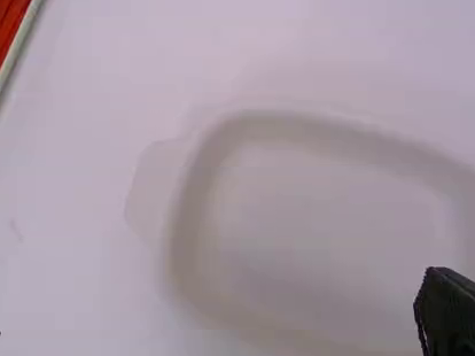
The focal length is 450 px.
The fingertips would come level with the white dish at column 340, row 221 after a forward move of 16.3 cm.
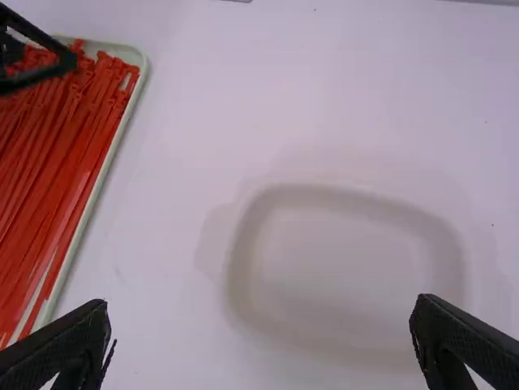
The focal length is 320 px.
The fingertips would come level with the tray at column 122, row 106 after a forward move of 28.7 cm.
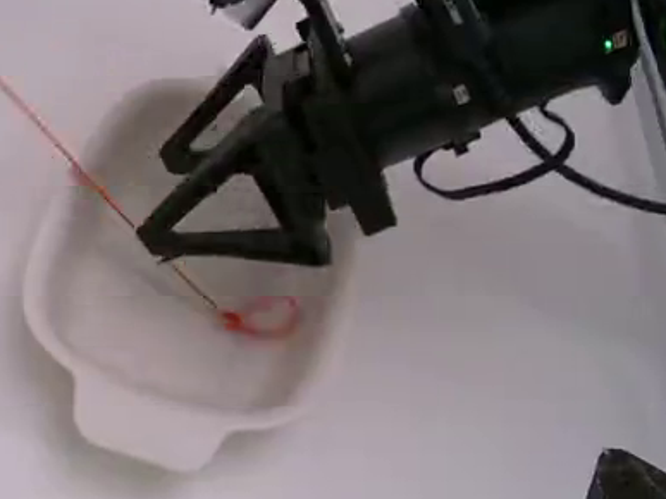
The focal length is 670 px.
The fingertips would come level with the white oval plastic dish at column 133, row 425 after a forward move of 13.3 cm.
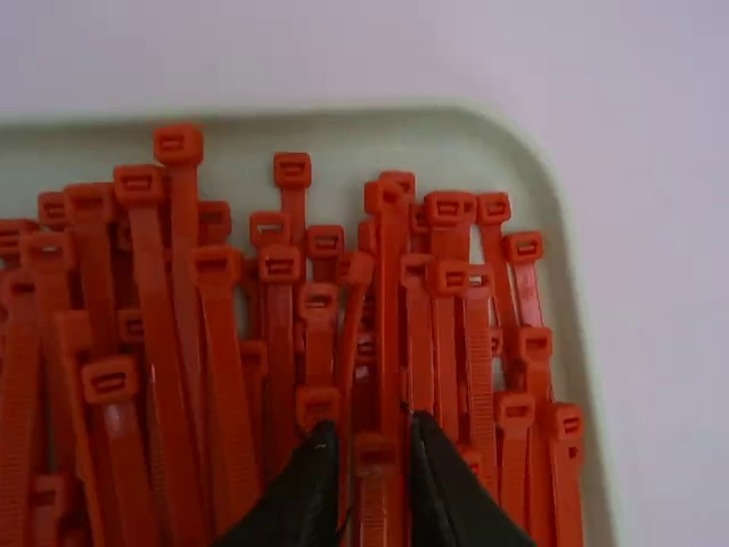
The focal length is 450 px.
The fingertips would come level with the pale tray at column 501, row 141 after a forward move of 5.5 cm.
